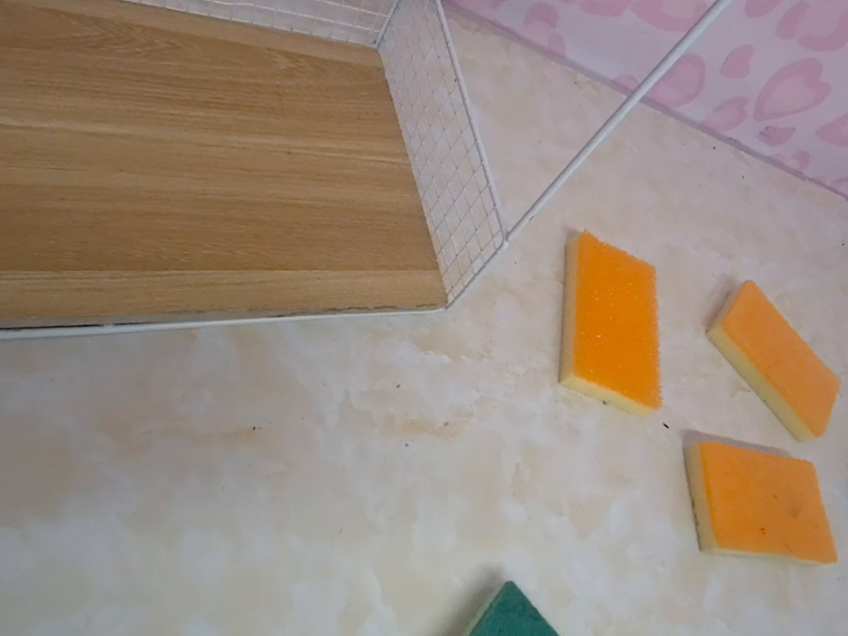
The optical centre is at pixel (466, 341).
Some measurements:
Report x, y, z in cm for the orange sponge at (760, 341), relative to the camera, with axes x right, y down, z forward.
(25.6, -0.4, 50.9)
